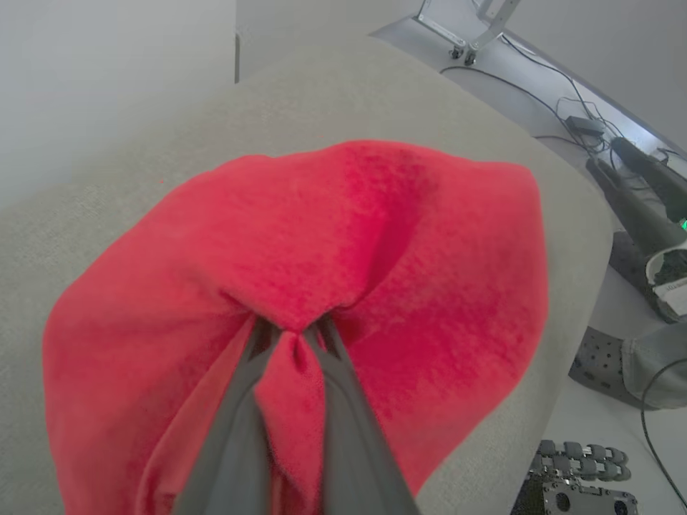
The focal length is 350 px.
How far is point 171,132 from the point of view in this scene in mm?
365

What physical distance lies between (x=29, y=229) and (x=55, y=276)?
2.42 inches

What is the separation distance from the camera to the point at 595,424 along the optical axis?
67.1 cm

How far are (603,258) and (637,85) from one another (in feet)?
3.538

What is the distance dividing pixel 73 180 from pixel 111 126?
22.0 centimetres

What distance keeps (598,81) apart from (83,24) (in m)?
1.451

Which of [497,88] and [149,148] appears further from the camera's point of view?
[497,88]

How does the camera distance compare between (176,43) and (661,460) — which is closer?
(176,43)

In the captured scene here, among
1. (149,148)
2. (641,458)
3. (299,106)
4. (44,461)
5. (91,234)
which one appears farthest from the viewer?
(641,458)

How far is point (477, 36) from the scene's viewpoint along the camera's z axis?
4.171 ft

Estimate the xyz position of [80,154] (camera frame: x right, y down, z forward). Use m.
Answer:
(-0.378, -0.148, 0.456)

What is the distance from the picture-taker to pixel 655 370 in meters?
0.662

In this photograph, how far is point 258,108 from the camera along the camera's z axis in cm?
41.5

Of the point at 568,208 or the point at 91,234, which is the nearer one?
the point at 91,234

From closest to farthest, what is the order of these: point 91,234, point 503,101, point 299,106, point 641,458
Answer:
point 91,234
point 299,106
point 641,458
point 503,101

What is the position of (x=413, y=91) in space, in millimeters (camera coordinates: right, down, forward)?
(100, -237, 510)

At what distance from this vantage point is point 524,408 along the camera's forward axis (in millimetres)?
332

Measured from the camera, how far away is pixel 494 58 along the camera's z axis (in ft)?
4.349

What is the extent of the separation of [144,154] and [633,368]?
860 mm

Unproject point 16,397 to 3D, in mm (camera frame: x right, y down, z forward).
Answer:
(-220, 96, 209)

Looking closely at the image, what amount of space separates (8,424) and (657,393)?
904mm

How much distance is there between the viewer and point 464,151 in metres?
0.466

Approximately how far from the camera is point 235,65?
61.0cm
